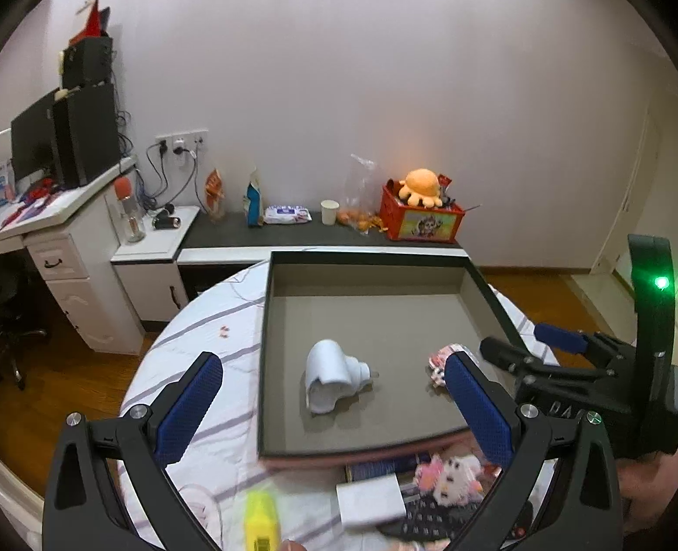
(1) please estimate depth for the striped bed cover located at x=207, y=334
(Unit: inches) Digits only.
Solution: 10.9
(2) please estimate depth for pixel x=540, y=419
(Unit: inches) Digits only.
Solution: 2.2
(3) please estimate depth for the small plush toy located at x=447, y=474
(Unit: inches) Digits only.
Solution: 6.2
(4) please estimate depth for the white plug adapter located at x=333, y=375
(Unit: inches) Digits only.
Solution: 8.1
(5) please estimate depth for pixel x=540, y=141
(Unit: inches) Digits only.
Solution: 41.9
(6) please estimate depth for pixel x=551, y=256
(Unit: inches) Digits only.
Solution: 66.6
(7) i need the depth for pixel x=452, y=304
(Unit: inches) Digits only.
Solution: 14.3
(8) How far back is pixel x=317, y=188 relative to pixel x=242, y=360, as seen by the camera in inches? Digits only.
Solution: 34.0
